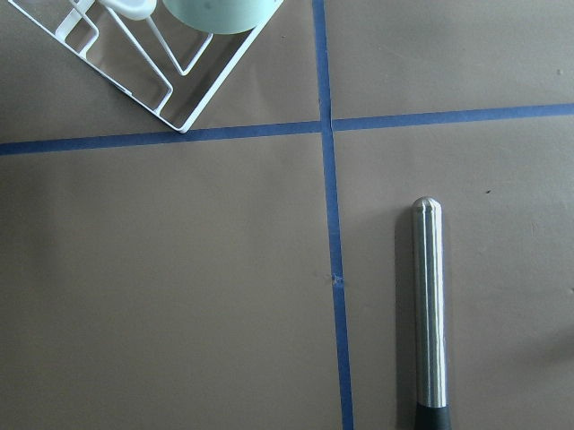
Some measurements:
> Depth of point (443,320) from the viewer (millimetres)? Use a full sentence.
Relative to the camera, point (443,320) sits at a depth of 345 millimetres.
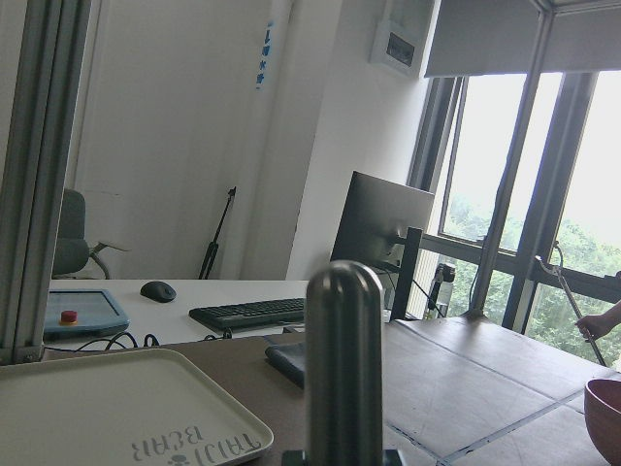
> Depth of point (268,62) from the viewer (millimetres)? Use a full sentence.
Relative to the camera, point (268,62) sits at a depth of 2626 millimetres.
